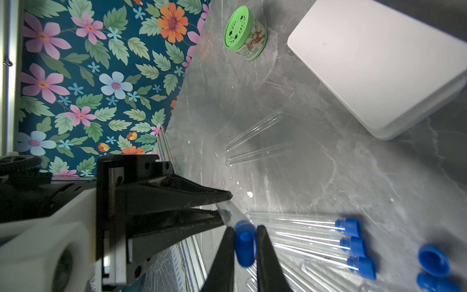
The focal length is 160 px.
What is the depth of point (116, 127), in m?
0.633
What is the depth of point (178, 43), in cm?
57.1
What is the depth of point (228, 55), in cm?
39.0
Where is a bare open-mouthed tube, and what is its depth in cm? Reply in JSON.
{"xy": [276, 116], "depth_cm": 25.9}
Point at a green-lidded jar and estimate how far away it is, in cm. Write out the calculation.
Position in the image: (245, 35)
Opposite edges: (228, 22), (265, 43)
Apparent size = √((265 - 228)² + (43 - 22)²) = 43 px
True size ≈ 8.0 cm
Depth = focal length · true size / apparent size = 160 · 8.0 / 43 = 29.8 cm
